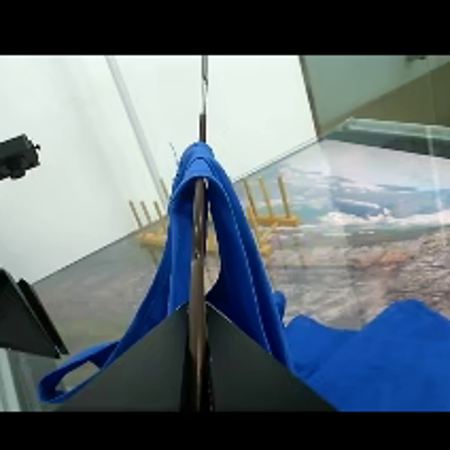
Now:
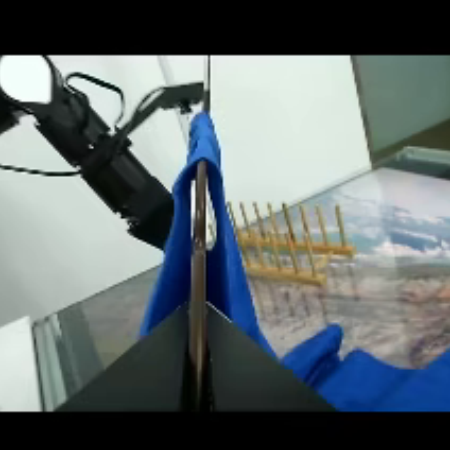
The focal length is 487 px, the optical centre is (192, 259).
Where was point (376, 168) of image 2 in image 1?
[321, 140]
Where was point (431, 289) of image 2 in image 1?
[374, 255]
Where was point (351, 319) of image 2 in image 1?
[302, 286]
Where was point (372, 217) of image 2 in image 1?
[318, 188]
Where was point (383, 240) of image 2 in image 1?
[328, 210]
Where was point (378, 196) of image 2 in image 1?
[324, 167]
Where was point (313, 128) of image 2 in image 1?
[258, 102]
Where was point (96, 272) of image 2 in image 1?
[45, 256]
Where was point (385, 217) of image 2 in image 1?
[330, 188]
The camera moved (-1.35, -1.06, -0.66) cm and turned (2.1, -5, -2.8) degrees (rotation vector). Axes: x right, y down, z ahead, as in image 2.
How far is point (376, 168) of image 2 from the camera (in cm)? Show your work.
Same point in image 1: (321, 140)
Lens distortion: small
Corrected for the turn = (321, 140) rotated by (-2.1, 5, 2.8) degrees = (372, 163)
Parallax in y = 163 − 168 = -5 px, too small to triangulate
Estimated depth ≈ 135.2 cm
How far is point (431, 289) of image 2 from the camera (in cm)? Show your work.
Same point in image 1: (374, 255)
Lens distortion: small
Corrected for the turn = (374, 255) rotated by (-2.1, 5, 2.8) degrees = (424, 283)
Parallax in x = 424 − 431 = -7 px, too small to triangulate
Estimated depth ≈ 78.0 cm
